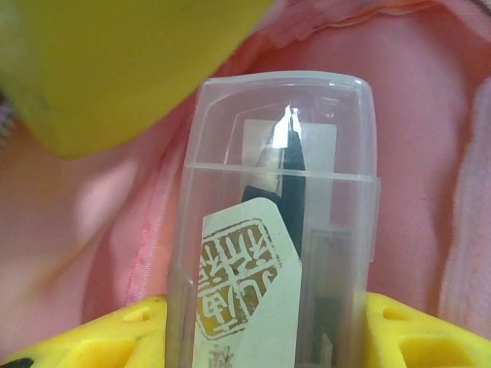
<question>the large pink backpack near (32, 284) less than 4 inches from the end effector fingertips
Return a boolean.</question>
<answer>true</answer>
